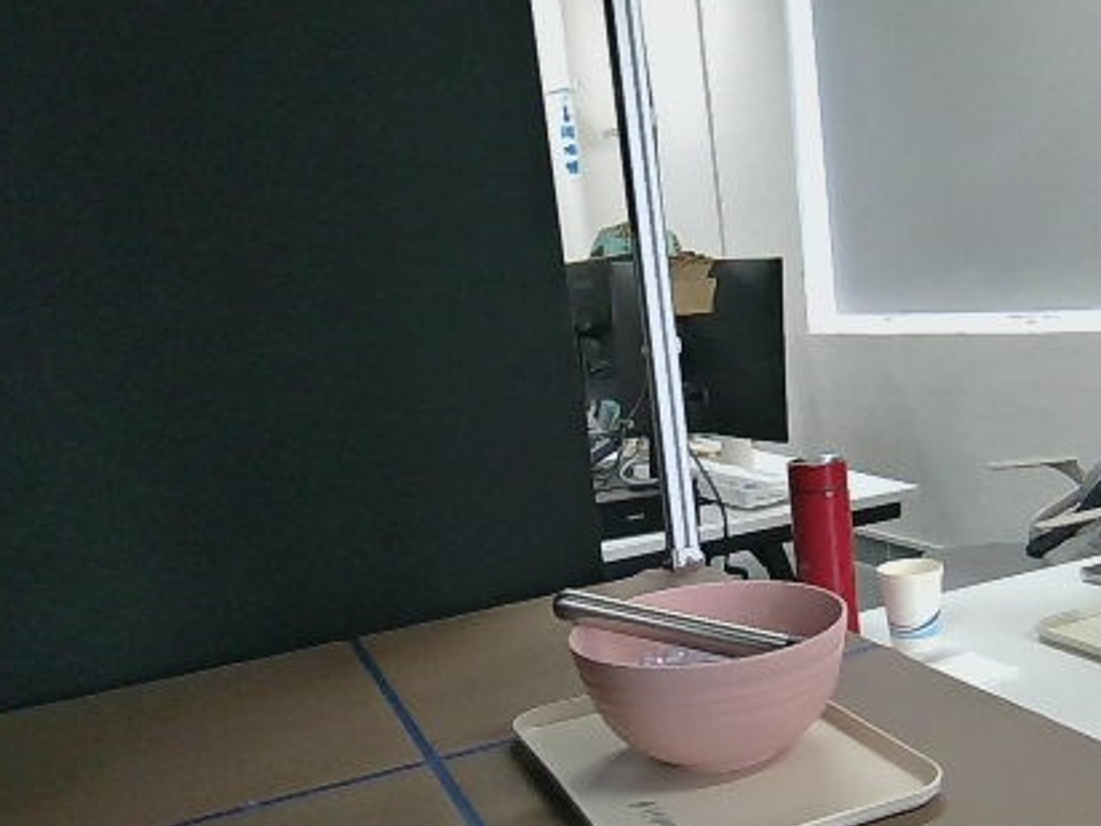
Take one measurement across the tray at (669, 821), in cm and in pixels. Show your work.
Physical span ≈ 25.3 cm
Opposite edges: (561, 787), (935, 795)
Span in pixels = √((935 − 561)² + (795 − 787)²) = 374 px
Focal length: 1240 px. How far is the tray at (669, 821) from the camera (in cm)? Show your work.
Depth = focal length × physical span ÷ span in pixels = 1240 × 25.3 ÷ 374 = 83.9 cm
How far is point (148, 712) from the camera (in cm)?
114.0
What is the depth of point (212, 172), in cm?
120.1
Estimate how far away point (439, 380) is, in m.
1.328
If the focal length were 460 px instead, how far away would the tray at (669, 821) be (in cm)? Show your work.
Depth = focal length × physical span ÷ span in pixels = 460 × 25.3 ÷ 374 = 31.1 cm
